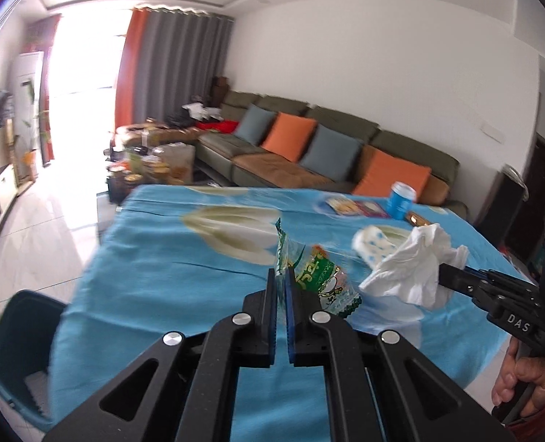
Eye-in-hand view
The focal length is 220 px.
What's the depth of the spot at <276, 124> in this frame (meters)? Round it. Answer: 2.1
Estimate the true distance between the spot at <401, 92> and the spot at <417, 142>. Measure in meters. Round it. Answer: 0.5
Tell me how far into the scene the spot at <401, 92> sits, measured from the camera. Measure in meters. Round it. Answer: 1.5
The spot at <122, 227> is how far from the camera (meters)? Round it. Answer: 0.3
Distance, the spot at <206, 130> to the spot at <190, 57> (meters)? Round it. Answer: 1.9
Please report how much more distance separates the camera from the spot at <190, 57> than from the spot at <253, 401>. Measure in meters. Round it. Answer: 2.8
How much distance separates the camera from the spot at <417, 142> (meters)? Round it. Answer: 1.4
